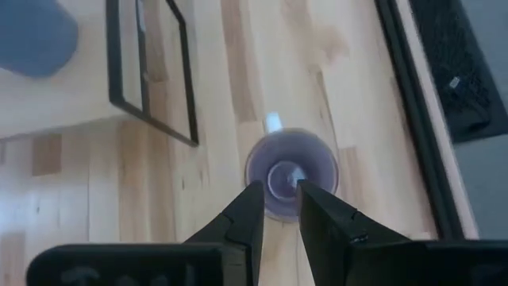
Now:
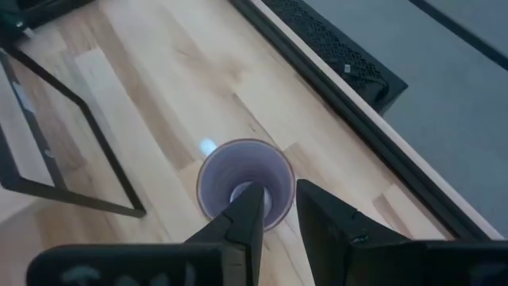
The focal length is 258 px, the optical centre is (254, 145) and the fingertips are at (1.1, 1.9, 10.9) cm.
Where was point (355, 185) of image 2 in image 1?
[389, 207]
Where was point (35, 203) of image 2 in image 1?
[123, 115]
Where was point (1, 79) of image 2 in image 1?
out of view
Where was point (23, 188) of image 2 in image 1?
[121, 104]
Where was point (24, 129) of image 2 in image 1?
[134, 49]
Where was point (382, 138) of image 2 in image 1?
[439, 173]
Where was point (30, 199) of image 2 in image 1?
[122, 112]
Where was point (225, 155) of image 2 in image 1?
[283, 138]
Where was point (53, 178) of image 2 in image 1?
[143, 102]
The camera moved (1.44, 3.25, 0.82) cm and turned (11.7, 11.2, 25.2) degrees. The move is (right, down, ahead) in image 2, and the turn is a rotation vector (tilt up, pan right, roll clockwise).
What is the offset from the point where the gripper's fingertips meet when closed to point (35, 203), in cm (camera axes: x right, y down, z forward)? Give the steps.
In image 1: (123, 115)
Lens distortion: small
Corrected for the turn = (123, 115) rotated by (-11.7, -11.2, -25.2) degrees = (61, 246)
Disparity in y = 246 - 203 = 43 px
Pixels from centre = 246 - 145 = 101 px
Depth = (focal length * move down - pixels from centre * move ahead) / disparity = (258 * 3.25 - 101 * 0.82) / 43 = (838.5 - 82.82) / 43 = 755.68 / 43 = 17.6 cm
Right of the camera ~ -15.2 cm
Down from the camera ~ 4.0 cm
From the fingertips = (right, down, depth) - fingertips = (-15.2, 4.0, 17.6) - (1.1, 1.9, 10.9) = (-16.3, 2.1, 6.7) cm
Is that point where the fingertips would close? no
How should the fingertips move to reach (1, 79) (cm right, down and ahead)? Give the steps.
In image 1: out of view, so can't triangulate
Estimated depth ~ 20.8 cm
Right of the camera ~ -20.6 cm
Down from the camera ~ -5.3 cm
From the fingertips = (right, down, depth) - fingertips = (-20.6, -5.3, 20.8) - (1.1, 1.9, 10.9) = (-21.7, -7.2, 9.9) cm
Is that point where the fingertips would close? no
